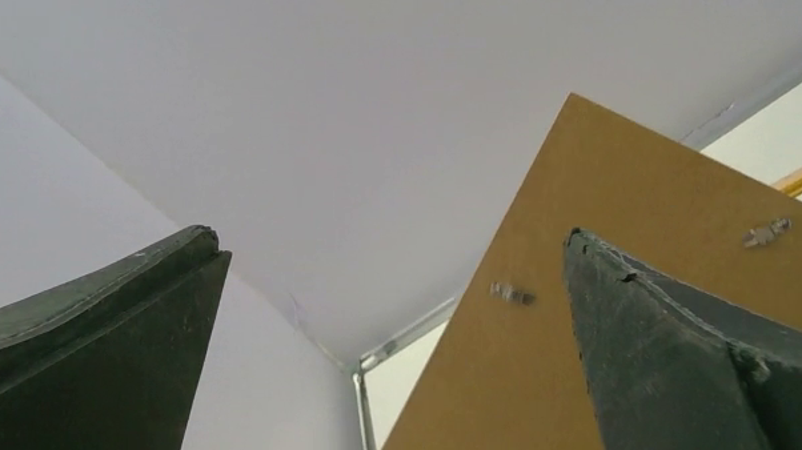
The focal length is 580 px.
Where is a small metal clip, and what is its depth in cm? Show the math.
Position in the image: (762, 234)
Opposite edges: (742, 244), (790, 224)
Apparent size = √((790 − 742)² + (244 − 224)²) = 52 px
Physical size ≈ 2.3 cm
Distance = focal length × physical size ÷ apparent size = 580 × 2.3 ÷ 52 = 25.7 cm
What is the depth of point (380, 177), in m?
0.787
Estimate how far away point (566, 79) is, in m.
0.771
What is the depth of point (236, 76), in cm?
67.8
